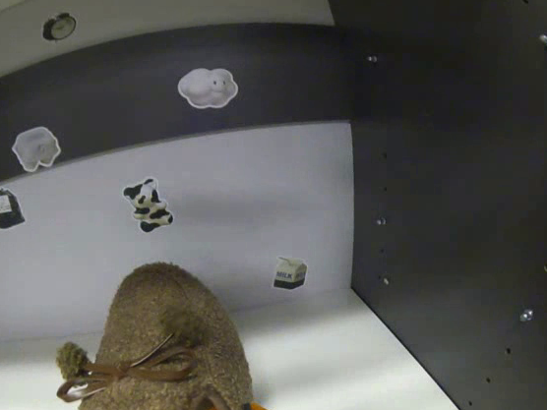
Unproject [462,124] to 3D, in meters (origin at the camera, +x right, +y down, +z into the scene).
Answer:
(0.119, -0.062, 0.165)

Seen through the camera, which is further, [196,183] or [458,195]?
[196,183]

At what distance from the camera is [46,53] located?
0.207m

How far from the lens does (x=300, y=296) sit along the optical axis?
35.2cm

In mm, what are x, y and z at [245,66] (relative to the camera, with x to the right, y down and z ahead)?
(-21, -148, 266)

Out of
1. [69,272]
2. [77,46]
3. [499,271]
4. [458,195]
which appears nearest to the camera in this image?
[499,271]

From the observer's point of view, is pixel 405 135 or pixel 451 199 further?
pixel 405 135

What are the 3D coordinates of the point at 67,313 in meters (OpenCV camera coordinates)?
(-0.232, 0.132, 0.277)

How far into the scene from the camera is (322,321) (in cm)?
30.8

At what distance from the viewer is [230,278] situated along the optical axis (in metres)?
0.322

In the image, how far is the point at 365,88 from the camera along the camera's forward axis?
0.866 feet

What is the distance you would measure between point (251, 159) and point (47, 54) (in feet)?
0.779

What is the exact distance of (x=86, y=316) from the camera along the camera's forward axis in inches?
11.23

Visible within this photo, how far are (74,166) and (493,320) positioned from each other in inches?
14.12

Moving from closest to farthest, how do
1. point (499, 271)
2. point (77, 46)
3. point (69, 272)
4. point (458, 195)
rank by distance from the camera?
point (499, 271) < point (458, 195) < point (77, 46) < point (69, 272)

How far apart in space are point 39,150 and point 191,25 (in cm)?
19.3

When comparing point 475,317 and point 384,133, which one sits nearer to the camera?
point 475,317

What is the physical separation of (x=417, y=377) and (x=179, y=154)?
0.308 m

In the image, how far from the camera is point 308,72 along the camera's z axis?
28.2cm

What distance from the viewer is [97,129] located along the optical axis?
0.245 meters

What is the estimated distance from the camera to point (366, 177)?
0.301 m

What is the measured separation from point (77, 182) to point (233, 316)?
0.759ft

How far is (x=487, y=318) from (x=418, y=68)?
0.193 meters
